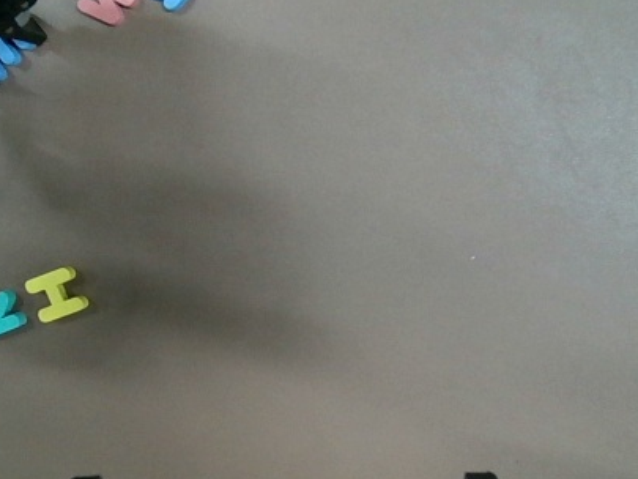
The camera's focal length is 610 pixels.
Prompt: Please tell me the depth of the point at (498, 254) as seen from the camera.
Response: ~0.368 metres

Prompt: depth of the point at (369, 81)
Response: ~0.360 metres

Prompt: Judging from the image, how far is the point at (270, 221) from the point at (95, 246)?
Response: ~0.114 metres

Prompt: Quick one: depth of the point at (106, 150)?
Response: ~0.379 metres

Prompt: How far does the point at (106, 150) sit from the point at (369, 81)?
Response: ~0.166 metres

